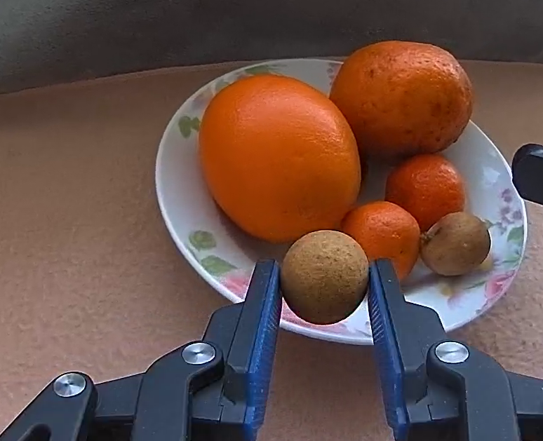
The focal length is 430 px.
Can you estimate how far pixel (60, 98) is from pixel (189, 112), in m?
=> 0.092 m.
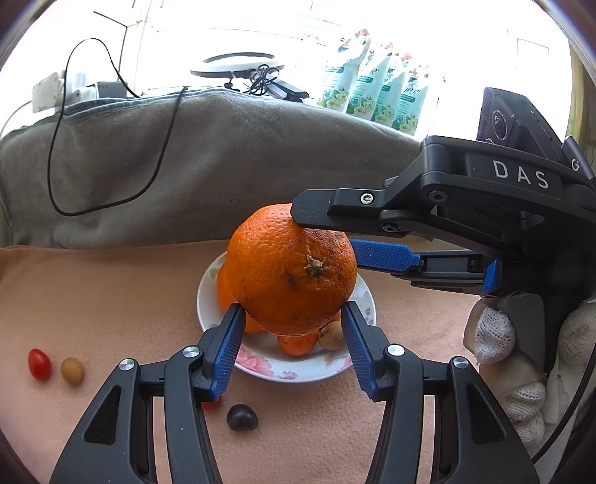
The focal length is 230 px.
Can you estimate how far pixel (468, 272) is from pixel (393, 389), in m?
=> 0.091 m.
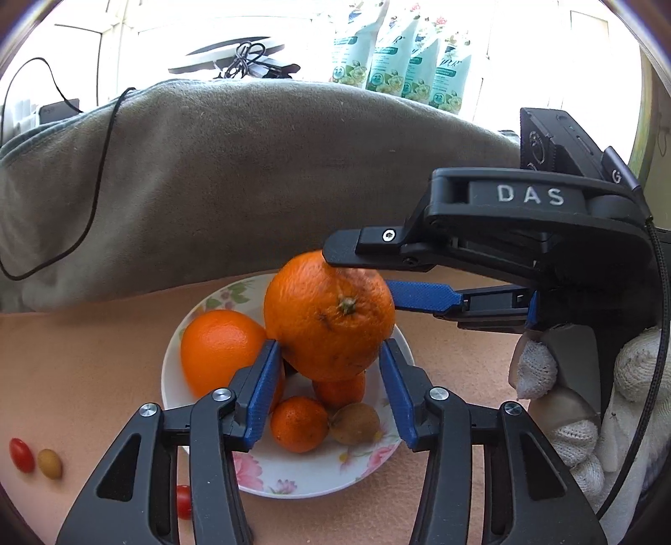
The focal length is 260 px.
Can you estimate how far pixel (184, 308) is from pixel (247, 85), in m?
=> 0.196 m.
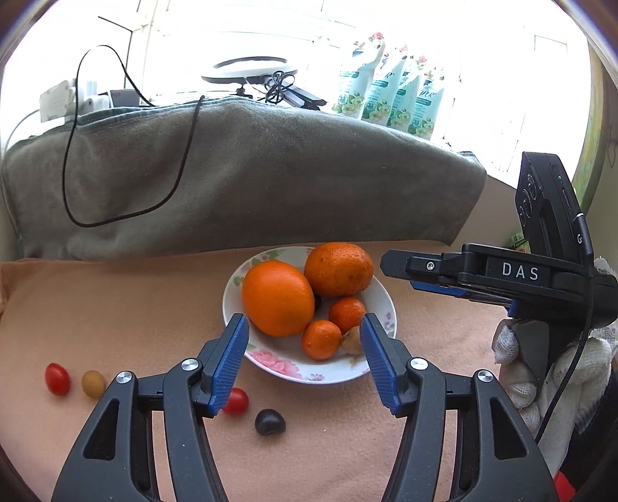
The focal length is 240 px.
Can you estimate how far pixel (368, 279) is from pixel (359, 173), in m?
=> 0.136 m.
